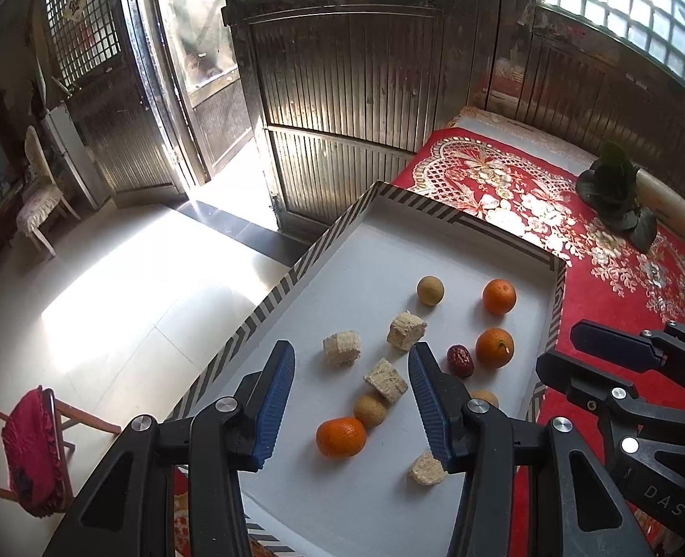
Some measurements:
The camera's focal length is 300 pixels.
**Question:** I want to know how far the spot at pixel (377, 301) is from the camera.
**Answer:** 26.5 cm

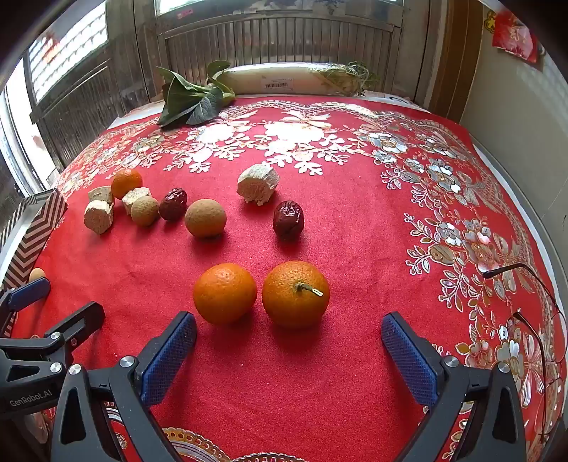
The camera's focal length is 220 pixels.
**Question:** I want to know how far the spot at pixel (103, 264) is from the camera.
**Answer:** 13.3 cm

